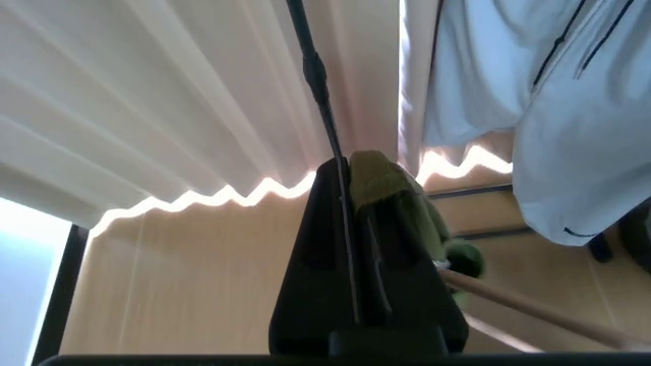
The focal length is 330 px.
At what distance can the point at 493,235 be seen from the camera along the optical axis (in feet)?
3.638

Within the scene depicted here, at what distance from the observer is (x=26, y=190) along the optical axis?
1.099 m

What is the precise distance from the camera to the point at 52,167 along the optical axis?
3.535ft

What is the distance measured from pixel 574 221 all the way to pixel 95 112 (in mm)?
1130

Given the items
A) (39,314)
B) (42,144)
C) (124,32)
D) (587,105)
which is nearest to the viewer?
(587,105)

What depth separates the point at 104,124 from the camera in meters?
0.897

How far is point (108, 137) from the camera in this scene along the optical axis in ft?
3.126

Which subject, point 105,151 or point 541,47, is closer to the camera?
point 541,47

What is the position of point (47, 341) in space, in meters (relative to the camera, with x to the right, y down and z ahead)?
(-1.061, 0.623, 1.260)

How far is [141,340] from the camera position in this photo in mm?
1256

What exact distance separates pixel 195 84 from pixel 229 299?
2.640 ft

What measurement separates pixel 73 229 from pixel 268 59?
4.236ft

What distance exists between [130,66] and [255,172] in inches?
23.88

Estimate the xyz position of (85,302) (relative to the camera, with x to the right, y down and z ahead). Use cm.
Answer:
(-99.7, 51.6, 137.6)

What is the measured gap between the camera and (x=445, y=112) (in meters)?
0.877

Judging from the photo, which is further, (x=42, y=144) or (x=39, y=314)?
(x=39, y=314)

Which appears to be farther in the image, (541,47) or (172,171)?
(172,171)

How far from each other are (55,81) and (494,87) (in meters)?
0.943

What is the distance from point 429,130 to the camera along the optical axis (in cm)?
99.8

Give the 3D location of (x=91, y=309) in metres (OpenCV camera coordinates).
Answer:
(-0.963, 0.539, 1.358)

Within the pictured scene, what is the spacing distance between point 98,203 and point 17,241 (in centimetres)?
28.3

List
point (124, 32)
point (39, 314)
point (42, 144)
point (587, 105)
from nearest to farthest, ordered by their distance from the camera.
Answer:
point (587, 105) < point (124, 32) < point (42, 144) < point (39, 314)

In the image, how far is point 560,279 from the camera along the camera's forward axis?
101.7cm
